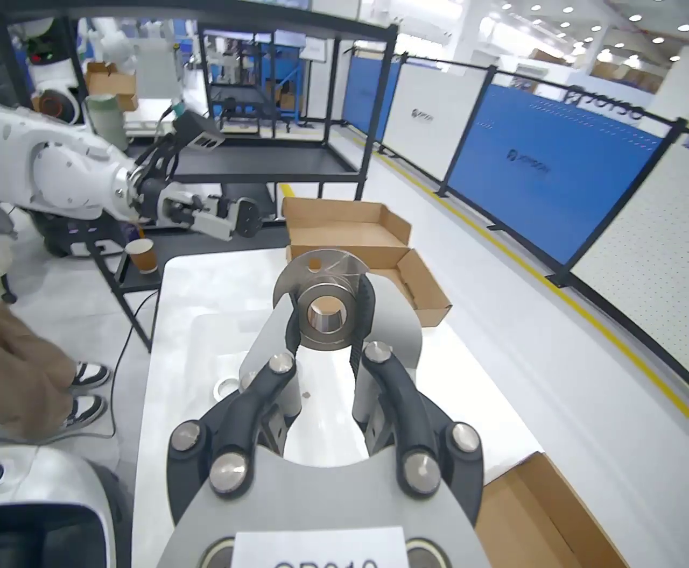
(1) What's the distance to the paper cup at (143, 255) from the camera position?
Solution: Roughly 81.8 centimetres from the viewpoint.
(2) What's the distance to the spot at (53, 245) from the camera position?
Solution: Roughly 127.9 centimetres from the viewpoint.
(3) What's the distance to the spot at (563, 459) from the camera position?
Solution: Roughly 90.8 centimetres from the viewpoint.
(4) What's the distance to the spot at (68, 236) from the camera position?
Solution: Roughly 125.9 centimetres from the viewpoint.
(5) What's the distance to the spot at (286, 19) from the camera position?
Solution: Roughly 63.1 centimetres from the viewpoint.
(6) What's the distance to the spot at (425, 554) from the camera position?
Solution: Roughly 4.7 centimetres from the viewpoint.
